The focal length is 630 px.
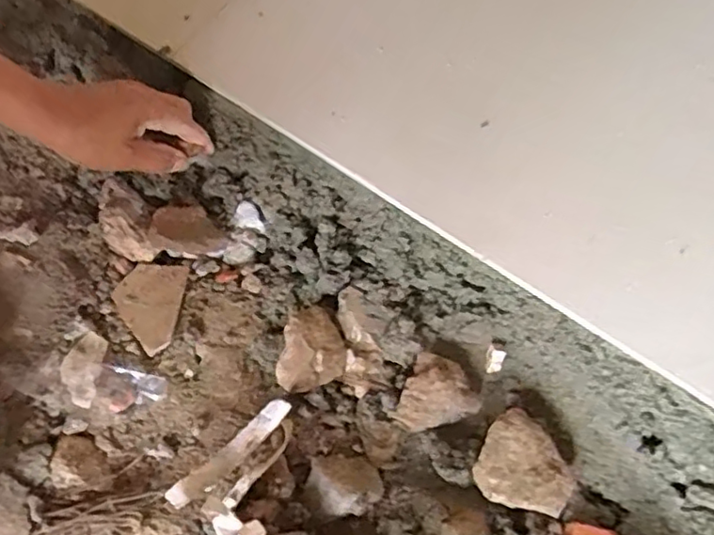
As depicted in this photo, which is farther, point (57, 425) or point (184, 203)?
point (184, 203)

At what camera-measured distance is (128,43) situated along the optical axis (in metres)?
0.538

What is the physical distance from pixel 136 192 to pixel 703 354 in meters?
0.451

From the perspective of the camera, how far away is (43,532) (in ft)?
1.339

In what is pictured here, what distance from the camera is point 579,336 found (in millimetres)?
473

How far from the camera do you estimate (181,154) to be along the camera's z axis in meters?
0.500

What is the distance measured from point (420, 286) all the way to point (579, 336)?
0.118m

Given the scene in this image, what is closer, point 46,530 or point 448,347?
point 46,530

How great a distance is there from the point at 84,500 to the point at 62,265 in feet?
0.614

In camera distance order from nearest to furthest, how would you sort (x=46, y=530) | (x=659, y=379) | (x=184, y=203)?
(x=46, y=530) → (x=659, y=379) → (x=184, y=203)

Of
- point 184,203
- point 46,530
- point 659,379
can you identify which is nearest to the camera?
point 46,530

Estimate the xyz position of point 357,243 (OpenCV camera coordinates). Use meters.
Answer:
(-0.002, -0.019, 0.521)

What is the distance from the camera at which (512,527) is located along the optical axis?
0.446 m

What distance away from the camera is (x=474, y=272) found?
1.617ft

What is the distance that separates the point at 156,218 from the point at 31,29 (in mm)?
220

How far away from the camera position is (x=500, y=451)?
45.0 centimetres

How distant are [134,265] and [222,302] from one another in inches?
3.31

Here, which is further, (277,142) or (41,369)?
(277,142)

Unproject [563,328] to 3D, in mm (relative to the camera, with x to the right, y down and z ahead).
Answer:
(146, 44, 476)

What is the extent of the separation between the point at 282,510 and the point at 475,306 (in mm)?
209

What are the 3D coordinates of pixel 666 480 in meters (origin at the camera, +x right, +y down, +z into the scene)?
(0.212, 0.148, 0.465)

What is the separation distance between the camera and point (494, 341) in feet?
1.619

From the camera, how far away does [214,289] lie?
1.635 feet
